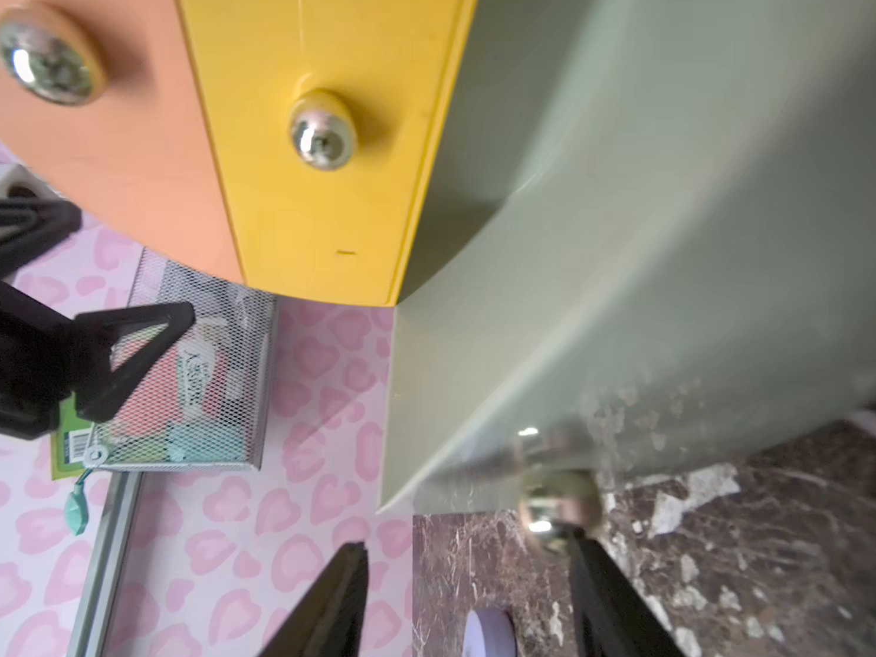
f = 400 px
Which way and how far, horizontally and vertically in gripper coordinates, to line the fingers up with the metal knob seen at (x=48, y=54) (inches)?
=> Move the gripper 3.5in left and 4.0in up.
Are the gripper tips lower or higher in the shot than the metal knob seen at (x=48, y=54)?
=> The gripper tips are lower in the shot.
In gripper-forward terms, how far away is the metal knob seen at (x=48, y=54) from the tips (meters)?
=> Looks like 0.038m.
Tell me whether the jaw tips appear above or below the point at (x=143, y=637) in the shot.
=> In the shot, the jaw tips are above the point at (x=143, y=637).
